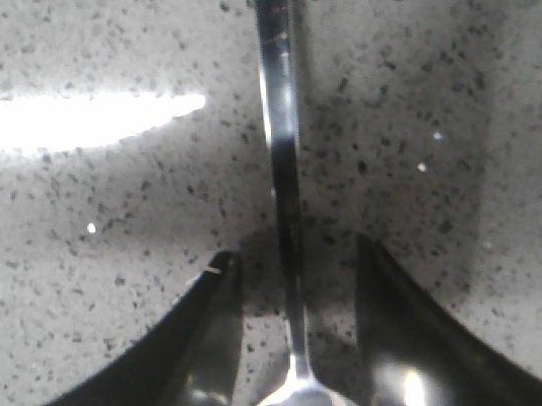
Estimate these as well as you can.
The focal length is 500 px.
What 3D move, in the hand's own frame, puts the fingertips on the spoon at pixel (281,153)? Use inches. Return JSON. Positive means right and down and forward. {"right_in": -0.2, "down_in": -1.1, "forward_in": 0.5}
